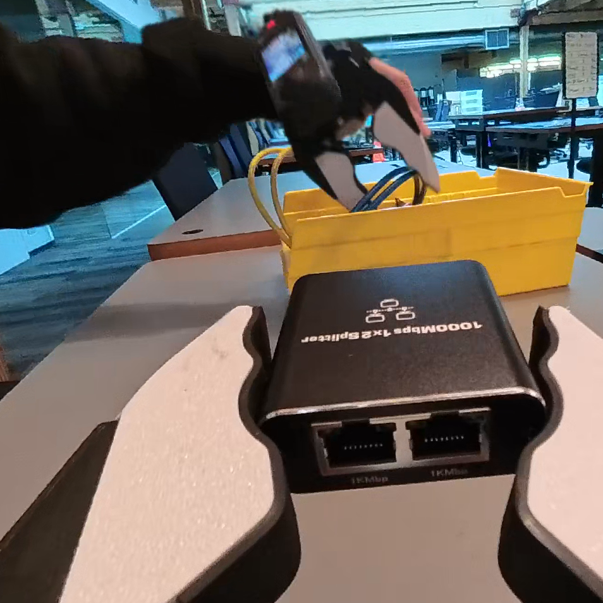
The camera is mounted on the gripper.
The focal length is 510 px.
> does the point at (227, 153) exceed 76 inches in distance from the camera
Yep.
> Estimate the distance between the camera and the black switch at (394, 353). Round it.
Around 4 inches.
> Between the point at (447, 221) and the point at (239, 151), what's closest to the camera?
The point at (447, 221).
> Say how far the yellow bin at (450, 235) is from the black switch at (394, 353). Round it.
Around 15 inches.
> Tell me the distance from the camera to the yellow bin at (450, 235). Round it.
Around 18 inches.
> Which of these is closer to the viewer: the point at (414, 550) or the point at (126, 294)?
The point at (414, 550).
